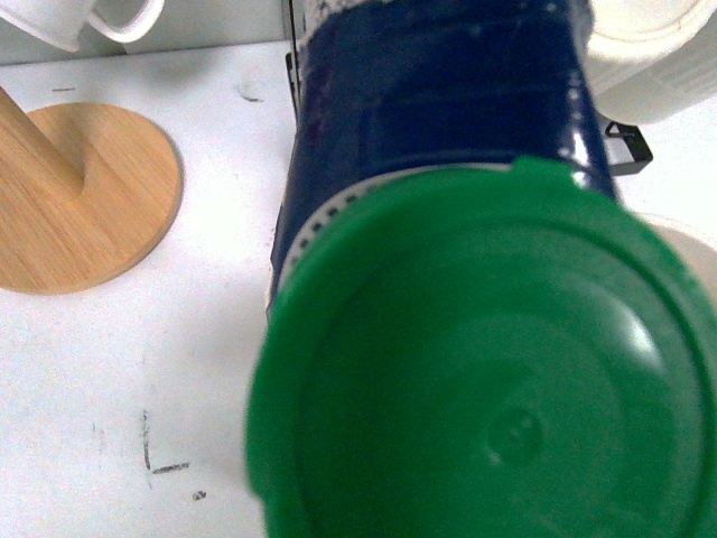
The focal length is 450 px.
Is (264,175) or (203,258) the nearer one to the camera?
(203,258)

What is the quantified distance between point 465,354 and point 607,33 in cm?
13.1

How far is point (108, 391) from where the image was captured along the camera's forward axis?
0.739ft

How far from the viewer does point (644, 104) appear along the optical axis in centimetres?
21.7

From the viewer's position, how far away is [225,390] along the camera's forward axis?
9.03 inches

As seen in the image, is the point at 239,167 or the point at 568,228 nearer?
the point at 568,228

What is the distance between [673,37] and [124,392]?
0.886 feet

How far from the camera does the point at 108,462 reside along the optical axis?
0.212 metres

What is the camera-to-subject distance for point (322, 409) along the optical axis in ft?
0.215

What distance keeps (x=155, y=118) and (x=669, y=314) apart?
1.014ft

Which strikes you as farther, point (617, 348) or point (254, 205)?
point (254, 205)

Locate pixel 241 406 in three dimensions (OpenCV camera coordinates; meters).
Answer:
(-0.059, 0.066, 0.226)

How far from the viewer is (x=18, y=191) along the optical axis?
0.827 ft

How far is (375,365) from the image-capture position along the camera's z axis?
0.064 metres

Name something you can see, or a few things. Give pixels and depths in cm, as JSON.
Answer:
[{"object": "small white mug", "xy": [91, 17], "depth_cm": 18.4}]

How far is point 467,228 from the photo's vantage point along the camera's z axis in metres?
0.063

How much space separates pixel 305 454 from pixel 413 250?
34mm

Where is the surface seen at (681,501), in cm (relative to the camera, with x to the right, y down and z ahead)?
(4.7, 3.3, 6.4)
